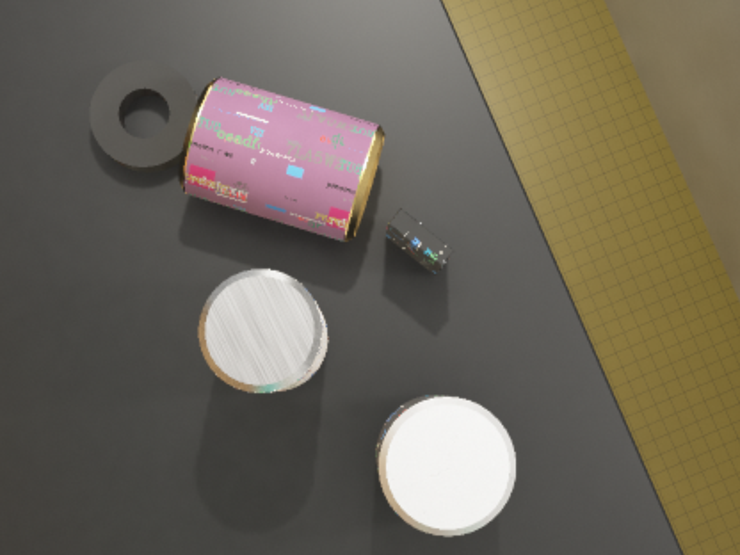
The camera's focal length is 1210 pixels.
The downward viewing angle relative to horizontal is 85°.
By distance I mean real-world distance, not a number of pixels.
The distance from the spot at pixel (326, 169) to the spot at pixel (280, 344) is 0.115 metres.
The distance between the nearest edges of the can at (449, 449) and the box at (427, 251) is 0.075 metres.
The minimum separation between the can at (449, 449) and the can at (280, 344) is 0.053 metres.
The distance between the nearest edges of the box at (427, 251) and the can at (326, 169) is 0.018 metres.
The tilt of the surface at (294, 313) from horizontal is 0°.
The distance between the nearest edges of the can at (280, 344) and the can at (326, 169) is 0.035 metres.
